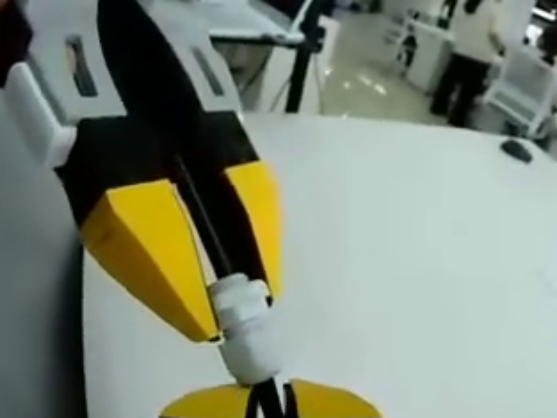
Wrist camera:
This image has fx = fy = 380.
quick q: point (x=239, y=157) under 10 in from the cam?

yes

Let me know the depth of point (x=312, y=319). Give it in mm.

330 mm

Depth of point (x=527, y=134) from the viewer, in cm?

234.1 cm

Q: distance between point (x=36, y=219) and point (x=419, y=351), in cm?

37.8 cm

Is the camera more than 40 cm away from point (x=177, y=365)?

no

